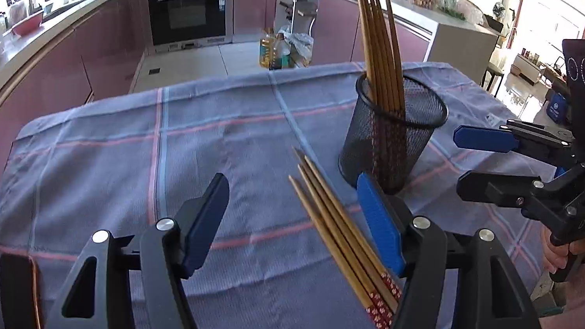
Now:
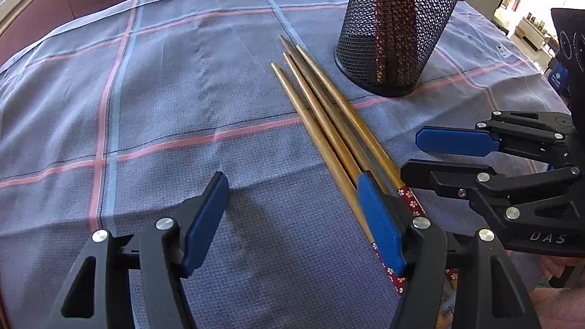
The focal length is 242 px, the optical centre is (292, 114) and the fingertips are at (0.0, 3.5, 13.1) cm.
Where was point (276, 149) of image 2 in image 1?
[297, 247]
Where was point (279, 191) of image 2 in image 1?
[300, 277]
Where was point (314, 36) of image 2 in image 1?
[321, 143]
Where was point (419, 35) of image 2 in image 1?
[408, 148]
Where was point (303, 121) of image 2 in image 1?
[316, 225]
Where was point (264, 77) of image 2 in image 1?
[284, 189]
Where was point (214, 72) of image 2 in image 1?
[243, 183]
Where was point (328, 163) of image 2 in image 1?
[335, 256]
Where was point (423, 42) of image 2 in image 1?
[411, 152]
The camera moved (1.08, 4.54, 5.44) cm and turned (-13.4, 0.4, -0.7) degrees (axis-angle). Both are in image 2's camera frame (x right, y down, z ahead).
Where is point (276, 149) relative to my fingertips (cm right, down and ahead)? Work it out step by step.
In image 1: (297, 247)
Lens distortion: too large to triangulate
Depth by eye ~ 14.3 cm
Right of the camera = (x - centre x) * depth / focal length = (276 - 292) * 14.3 / 242 = -0.9 cm
Down from the camera = (y - centre y) * depth / focal length = (149 - 114) * 14.3 / 242 = 2.1 cm
Offset = (right, down, depth) - fingertips = (-0.9, 2.1, 14.3) - (0.0, 3.5, 13.1) = (-0.9, -1.4, 1.2) cm
Between the fingers? no
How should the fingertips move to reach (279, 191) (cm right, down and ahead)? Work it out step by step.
In image 1: (300, 277)
Lens distortion: too large to triangulate
Depth by eye ~ 12.6 cm
Right of the camera ~ -0.7 cm
Down from the camera ~ 4.2 cm
Offset = (right, down, depth) - fingertips = (-0.7, 4.2, 12.6) - (0.0, 3.5, 13.1) = (-0.7, 0.7, -0.5) cm
Between the fingers? yes
